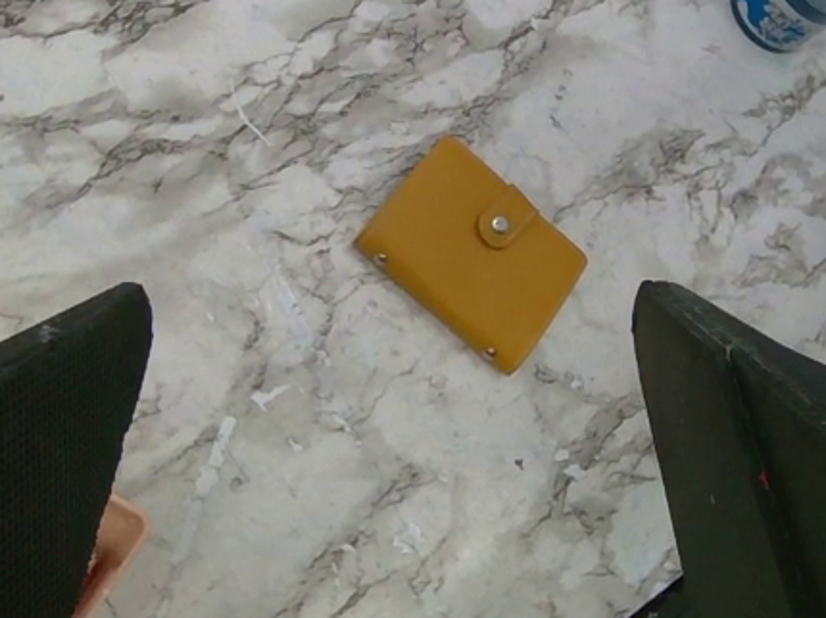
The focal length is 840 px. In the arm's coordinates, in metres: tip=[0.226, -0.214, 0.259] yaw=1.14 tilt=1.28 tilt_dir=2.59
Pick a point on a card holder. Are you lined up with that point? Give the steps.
Card holder: pixel (461, 238)
Going straight down, the gripper lands at: (200, 438)
Offset right in the picture ~ 0.117 m
Offset up in the picture ~ 0.100 m
Picture right, in the arm's axes = (cos(yaw), sin(yaw)) = (cos(1.14), sin(1.14)) = (0.418, 0.909)
Picture up, in the arm's axes = (-sin(yaw), cos(yaw)) = (-0.909, 0.418)
Move = offset right * picture right + offset up * picture up = 0.117 * (0.418, 0.909) + 0.100 * (-0.909, 0.418) = (-0.042, 0.148) m
Goal = tip + move = (0.226, -0.214) + (-0.042, 0.148) = (0.184, -0.066) m
Distance to move = sqrt((-0.042)**2 + 0.148**2) = 0.154 m
Lined up (within 0.02 m)? 0.154 >= 0.02, so no
